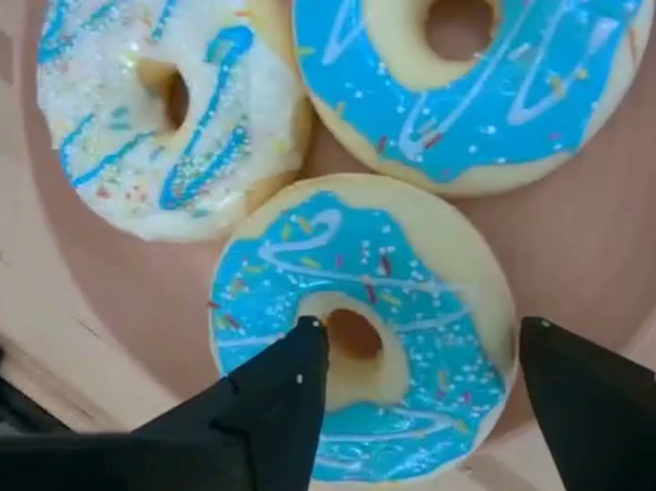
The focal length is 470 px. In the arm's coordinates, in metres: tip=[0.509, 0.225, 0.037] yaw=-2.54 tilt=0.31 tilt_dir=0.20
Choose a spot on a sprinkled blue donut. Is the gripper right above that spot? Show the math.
Sprinkled blue donut: at (358, 338)
Where the gripper would land: (423, 335)
Gap right in the image ≈ -0.017 m
Gap up in the image ≈ -0.003 m
Image right, in the arm's axes = (cos(yaw), sin(yaw)) = (cos(-2.54), sin(-2.54)) = (-0.824, -0.566)
Image up, in the arm's axes = (-sin(yaw), cos(yaw)) = (0.566, -0.824)
Move = gap right × image right + gap up × image up = -0.017 × (-0.824, -0.566) + (-0.003) × (0.566, -0.824) = (0.012, 0.012) m
Goal = tip + move = (0.509, 0.225) + (0.012, 0.012) = (0.521, 0.237) m
Length of the move = √(0.012² + 0.012²) = 0.017 m
Lined up (within 0.02 m)? 0.017 < 0.02, so yes
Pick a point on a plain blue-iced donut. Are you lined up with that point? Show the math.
Plain blue-iced donut: at (473, 72)
Where the gripper would land: (423, 335)
Gap right in the image ≈ 0.008 m
Gap up in the image ≈ 0.059 m
Image right, in the arm's axes = (cos(yaw), sin(yaw)) = (cos(-2.54), sin(-2.54)) = (-0.824, -0.566)
Image up, in the arm's axes = (-sin(yaw), cos(yaw)) = (0.566, -0.824)
Move = gap right × image right + gap up × image up = 0.008 × (-0.824, -0.566) + 0.059 × (0.566, -0.824) = (0.027, -0.053) m
Goal = tip + move = (0.509, 0.225) + (0.027, -0.053) = (0.536, 0.172) m
Length of the move = √(0.027² + (-0.053)²) = 0.059 m
Lined up (within 0.02 m)? 0.059 ≥ 0.02, so no
